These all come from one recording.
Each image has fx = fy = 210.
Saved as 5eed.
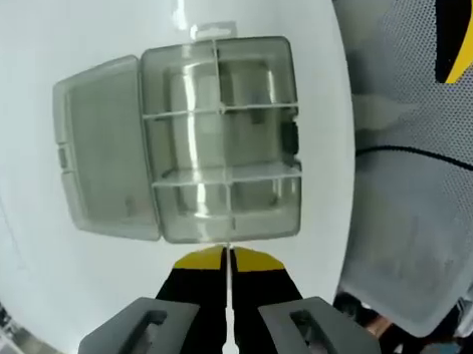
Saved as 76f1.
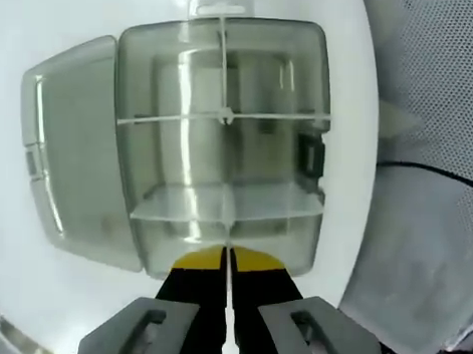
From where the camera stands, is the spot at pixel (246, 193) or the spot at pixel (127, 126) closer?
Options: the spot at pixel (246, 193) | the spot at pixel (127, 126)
the spot at pixel (127, 126)

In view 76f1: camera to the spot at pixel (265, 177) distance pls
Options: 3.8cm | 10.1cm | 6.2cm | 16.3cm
16.3cm

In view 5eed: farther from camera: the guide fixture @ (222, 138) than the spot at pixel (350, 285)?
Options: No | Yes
No

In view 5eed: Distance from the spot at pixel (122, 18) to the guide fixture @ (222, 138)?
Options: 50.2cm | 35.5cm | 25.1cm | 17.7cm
17.7cm

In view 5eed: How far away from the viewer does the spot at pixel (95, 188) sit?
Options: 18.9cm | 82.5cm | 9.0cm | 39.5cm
18.9cm

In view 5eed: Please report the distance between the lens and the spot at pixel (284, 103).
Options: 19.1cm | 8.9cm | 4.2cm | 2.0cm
19.1cm

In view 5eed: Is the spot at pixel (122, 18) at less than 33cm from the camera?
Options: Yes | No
Yes

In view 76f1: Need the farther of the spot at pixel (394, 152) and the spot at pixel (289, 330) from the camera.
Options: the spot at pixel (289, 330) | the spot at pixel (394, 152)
the spot at pixel (394, 152)

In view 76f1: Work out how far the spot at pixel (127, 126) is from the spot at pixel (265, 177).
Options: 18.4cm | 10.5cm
10.5cm

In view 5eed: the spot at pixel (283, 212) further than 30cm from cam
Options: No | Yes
No

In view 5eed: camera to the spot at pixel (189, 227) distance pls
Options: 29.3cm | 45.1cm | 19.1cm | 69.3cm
19.1cm

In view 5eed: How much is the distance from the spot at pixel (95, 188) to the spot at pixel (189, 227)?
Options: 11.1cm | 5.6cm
11.1cm

